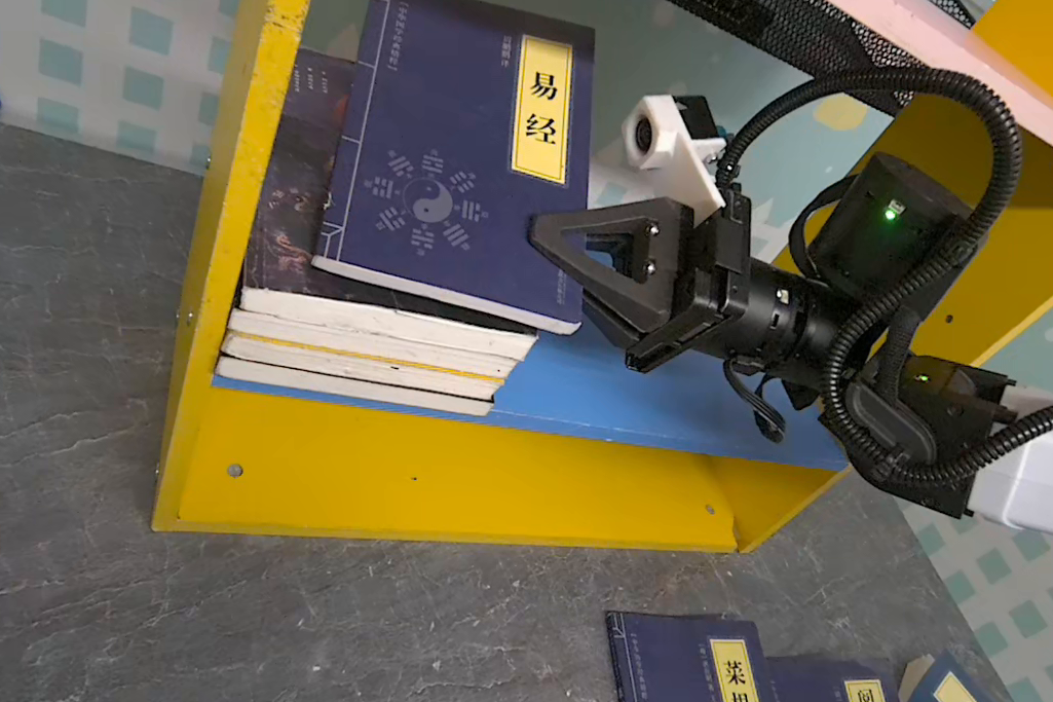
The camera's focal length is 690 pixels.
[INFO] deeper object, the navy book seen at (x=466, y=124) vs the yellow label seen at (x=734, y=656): the yellow label
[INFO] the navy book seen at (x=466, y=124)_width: 13.1 cm
